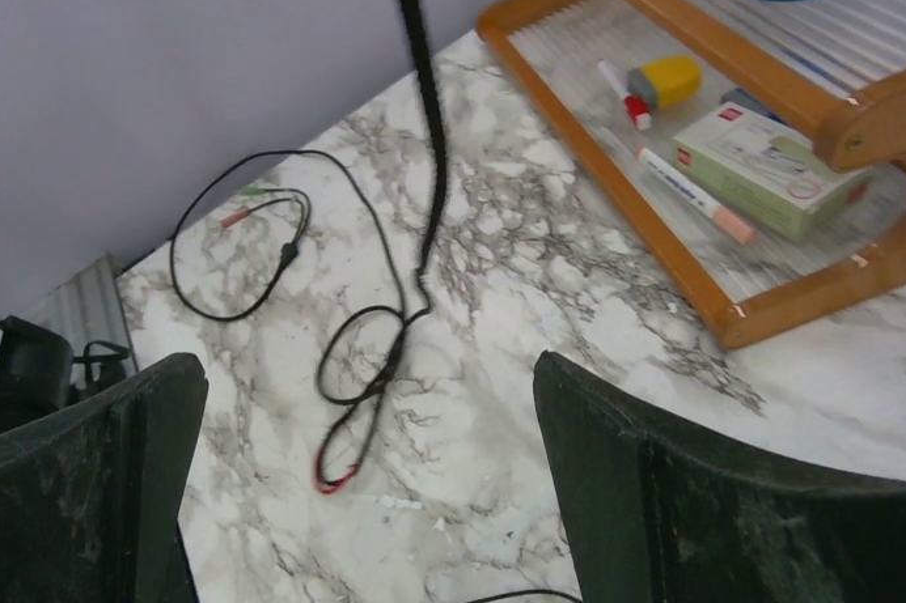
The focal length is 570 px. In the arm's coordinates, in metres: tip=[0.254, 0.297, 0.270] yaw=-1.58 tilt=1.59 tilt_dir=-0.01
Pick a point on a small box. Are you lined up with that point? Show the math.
Small box: pixel (765, 165)
Where the gripper would land if lowered straight down: (531, 593)
Gap right in the picture ≈ 0.208 m
Gap up in the picture ≈ 0.230 m
Picture right, in the arm's axes = (cos(yaw), sin(yaw)) = (cos(-1.58), sin(-1.58)) = (-0.009, -1.000)
Picture up, in the arm's axes = (-sin(yaw), cos(yaw)) = (1.000, -0.009)
Move = gap right × picture right + gap up × picture up = 0.208 × (-0.009, -1.000) + 0.230 × (1.000, -0.009) = (0.228, -0.210) m
Target = tip + move = (0.254, 0.297) + (0.228, -0.210) = (0.482, 0.087) m
Length of the move = √(0.228² + (-0.210)²) = 0.310 m
Lined up (within 0.02 m)? 0.310 ≥ 0.02, so no
